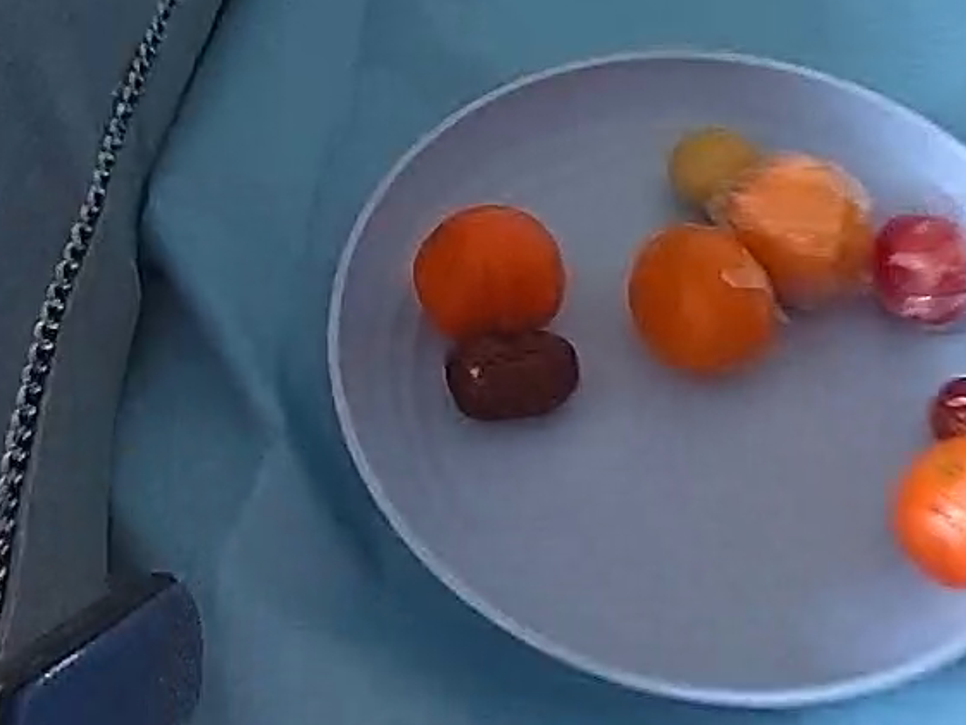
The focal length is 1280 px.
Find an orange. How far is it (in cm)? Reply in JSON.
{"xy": [696, 298], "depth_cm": 31.9}
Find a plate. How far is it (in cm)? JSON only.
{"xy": [686, 539], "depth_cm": 30.0}
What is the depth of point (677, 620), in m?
0.28
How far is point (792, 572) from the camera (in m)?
0.29
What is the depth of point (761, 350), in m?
0.33
